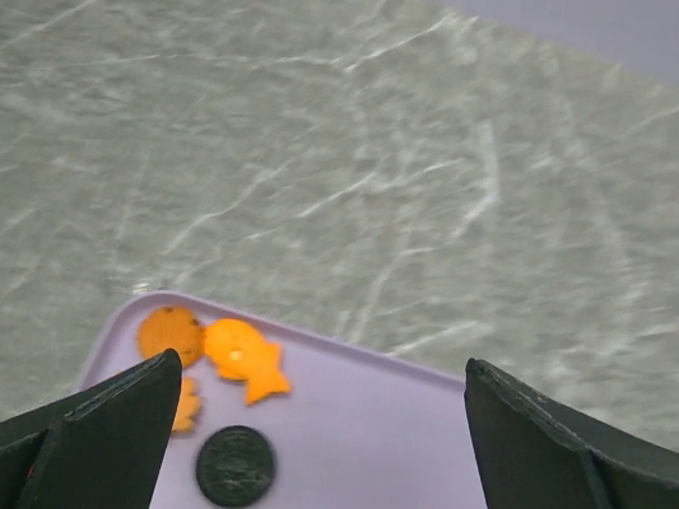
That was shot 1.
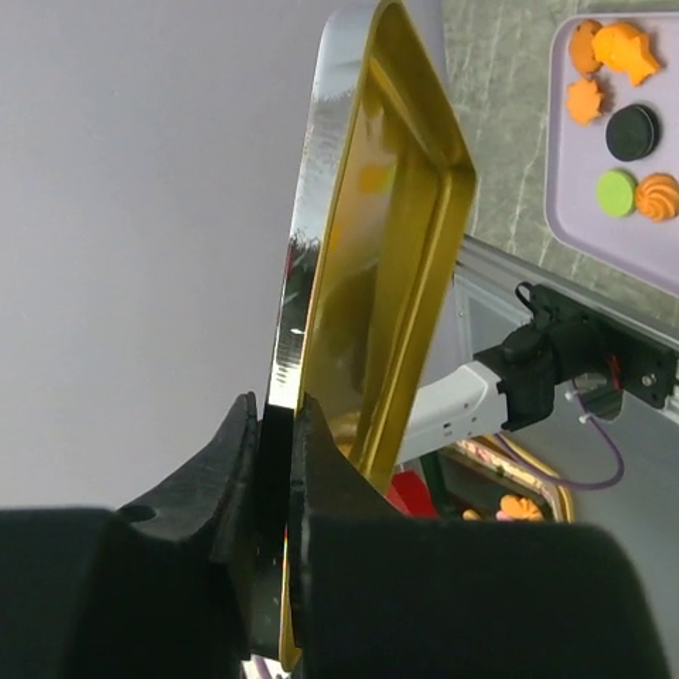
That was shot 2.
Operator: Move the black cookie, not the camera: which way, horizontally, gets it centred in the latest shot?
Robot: Left
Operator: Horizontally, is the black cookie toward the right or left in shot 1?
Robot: Left
